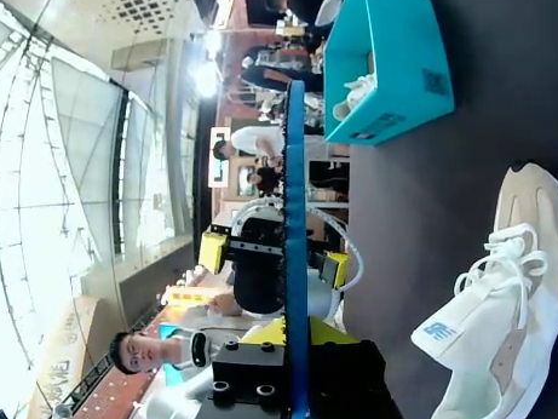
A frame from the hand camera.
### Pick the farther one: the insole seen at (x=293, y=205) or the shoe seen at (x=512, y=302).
The shoe is deeper.

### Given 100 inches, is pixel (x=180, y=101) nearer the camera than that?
no

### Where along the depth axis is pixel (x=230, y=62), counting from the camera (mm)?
Close to 5326 millimetres.

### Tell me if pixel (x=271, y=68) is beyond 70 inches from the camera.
yes

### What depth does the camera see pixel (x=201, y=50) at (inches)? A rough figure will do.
206 inches or so.

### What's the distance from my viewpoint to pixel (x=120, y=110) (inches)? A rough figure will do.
Looks like 189 inches.

